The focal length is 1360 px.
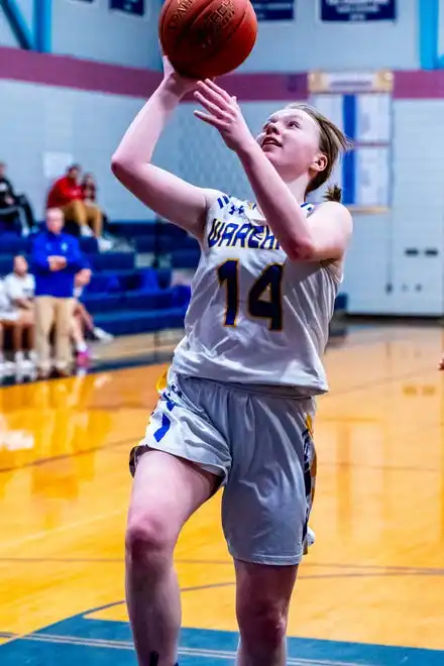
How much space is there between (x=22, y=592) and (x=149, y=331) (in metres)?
11.8

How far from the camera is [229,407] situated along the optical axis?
3.54m

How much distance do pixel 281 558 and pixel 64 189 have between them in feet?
47.7

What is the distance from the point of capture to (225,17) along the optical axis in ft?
12.3

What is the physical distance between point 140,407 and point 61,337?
317 centimetres

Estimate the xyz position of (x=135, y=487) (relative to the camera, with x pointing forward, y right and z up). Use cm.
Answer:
(335, -21, -38)

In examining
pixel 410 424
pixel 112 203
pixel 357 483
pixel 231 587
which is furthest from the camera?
pixel 112 203

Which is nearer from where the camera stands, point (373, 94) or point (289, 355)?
point (289, 355)

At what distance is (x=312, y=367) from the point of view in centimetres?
361

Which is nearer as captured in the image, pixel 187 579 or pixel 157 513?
pixel 157 513

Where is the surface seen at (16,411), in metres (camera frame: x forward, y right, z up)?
(10.69, -1.62, -0.62)

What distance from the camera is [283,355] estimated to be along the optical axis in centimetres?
357

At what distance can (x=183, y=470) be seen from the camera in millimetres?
3420

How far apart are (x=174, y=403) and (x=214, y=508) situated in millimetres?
3782

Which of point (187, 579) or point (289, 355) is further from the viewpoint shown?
point (187, 579)

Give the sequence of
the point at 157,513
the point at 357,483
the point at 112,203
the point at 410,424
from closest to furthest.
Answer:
the point at 157,513
the point at 357,483
the point at 410,424
the point at 112,203

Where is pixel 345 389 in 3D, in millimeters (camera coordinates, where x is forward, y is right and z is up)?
(12492, 1137, -515)

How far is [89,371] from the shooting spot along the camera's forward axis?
13789 mm

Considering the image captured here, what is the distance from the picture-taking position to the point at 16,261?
45.3ft

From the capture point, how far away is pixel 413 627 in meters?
4.94

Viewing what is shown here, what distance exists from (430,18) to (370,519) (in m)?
15.2

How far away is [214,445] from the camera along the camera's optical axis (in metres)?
3.48

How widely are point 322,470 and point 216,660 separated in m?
3.85
